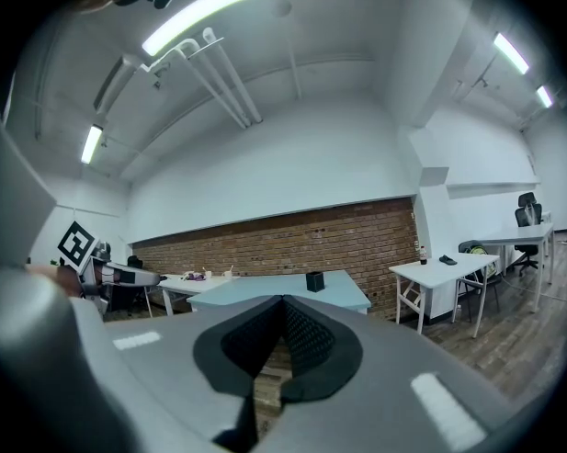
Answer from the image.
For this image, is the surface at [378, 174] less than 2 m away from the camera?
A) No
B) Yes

B)

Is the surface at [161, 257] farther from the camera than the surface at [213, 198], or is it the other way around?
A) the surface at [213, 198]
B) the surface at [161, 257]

B)

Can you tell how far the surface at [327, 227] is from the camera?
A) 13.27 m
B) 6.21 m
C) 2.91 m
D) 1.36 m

D)

